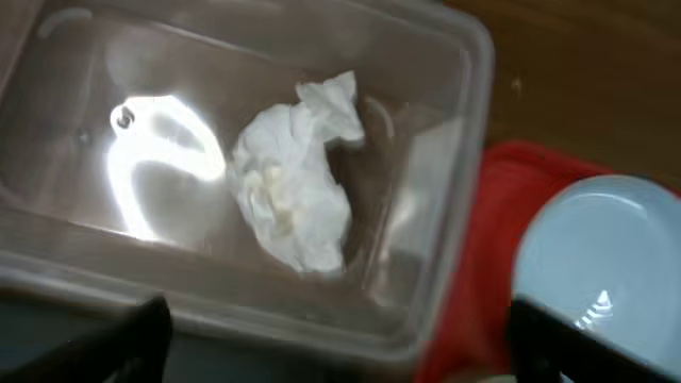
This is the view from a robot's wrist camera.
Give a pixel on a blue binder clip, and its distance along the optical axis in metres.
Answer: no blue binder clip in this image
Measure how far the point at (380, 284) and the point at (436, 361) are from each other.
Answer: ~0.072 m
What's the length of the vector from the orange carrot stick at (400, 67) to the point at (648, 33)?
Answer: not in frame
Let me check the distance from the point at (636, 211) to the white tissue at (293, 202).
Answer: ~0.278 m
